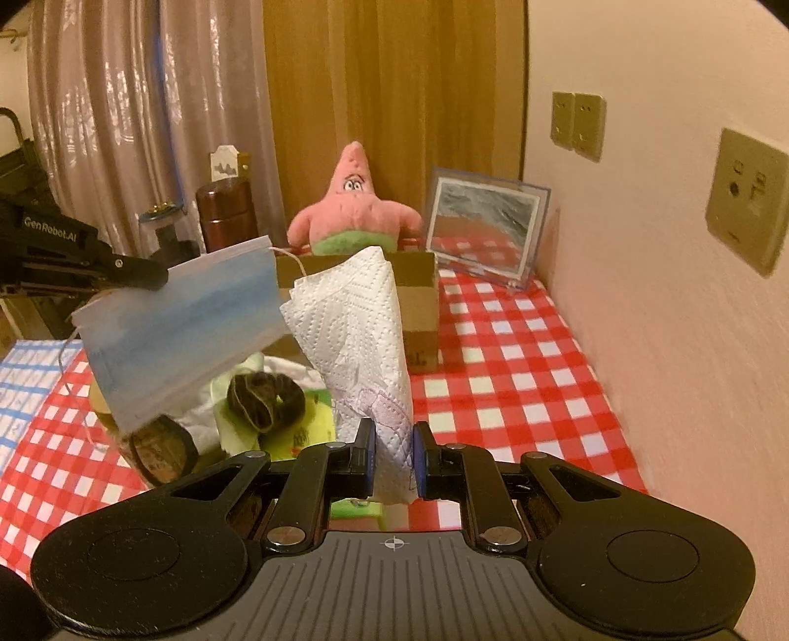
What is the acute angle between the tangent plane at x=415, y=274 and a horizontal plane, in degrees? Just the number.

87

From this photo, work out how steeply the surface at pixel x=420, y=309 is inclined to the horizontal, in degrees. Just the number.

1

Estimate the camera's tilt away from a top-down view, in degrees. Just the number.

55

